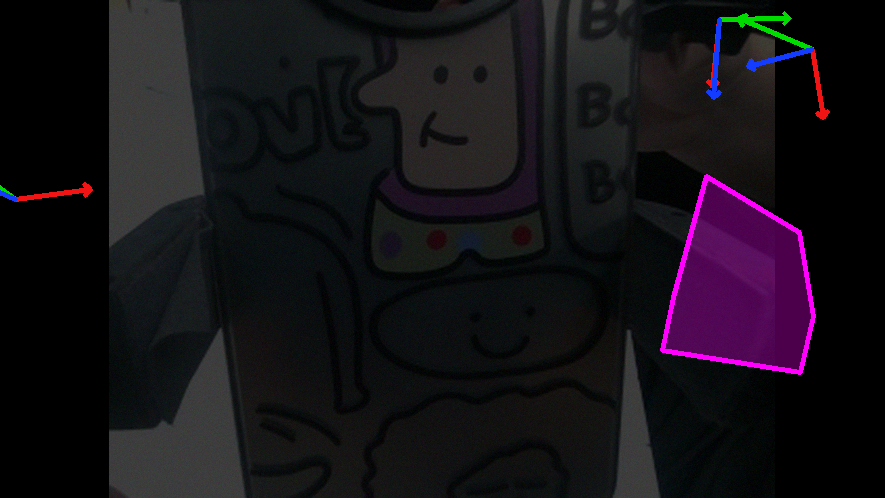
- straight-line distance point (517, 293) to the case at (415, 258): 1.9cm
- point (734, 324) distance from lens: 7.2cm
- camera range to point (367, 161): 7.2cm
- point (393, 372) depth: 7.7cm
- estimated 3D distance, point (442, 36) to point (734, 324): 6.2cm
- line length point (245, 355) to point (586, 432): 6.5cm
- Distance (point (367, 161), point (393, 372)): 3.6cm
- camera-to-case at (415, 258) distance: 7.5cm
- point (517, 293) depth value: 8.0cm
